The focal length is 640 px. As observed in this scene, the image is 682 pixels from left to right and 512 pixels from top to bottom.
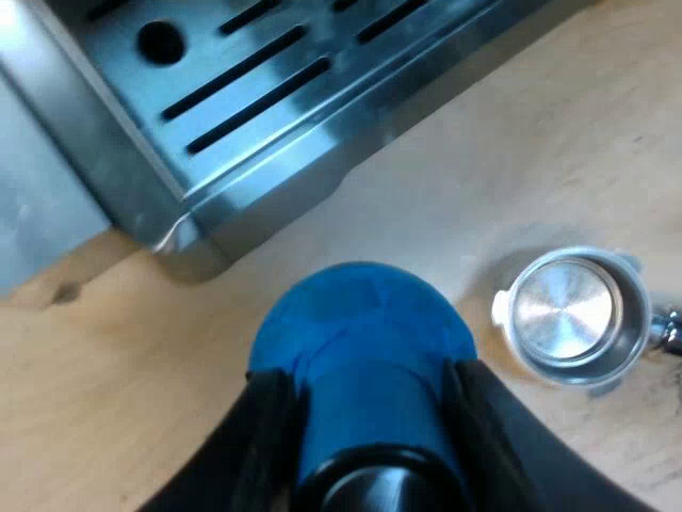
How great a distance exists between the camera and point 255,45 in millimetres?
250

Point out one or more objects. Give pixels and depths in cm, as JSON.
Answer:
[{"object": "metal holder", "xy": [575, 316], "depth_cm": 28.5}, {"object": "blue tamper", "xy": [362, 341], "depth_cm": 12.0}]

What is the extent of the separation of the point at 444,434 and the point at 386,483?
0.017m

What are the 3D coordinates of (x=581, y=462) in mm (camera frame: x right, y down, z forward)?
(30, 24, 84)

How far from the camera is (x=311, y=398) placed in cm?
10.6

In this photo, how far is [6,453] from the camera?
0.277 metres

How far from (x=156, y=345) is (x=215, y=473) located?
0.218 m

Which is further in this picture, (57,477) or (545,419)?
(545,419)

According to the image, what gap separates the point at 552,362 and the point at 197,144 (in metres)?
0.172

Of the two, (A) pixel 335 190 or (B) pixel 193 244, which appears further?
(A) pixel 335 190

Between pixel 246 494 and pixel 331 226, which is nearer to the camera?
pixel 246 494

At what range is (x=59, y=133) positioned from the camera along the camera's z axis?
0.244 metres

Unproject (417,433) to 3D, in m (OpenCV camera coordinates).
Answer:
(0.009, 0.022, 0.088)

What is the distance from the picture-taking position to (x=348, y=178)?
1.004 feet

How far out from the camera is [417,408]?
0.096 meters

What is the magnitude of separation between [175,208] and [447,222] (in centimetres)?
13.0

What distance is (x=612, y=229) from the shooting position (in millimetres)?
315

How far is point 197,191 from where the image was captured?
241 millimetres
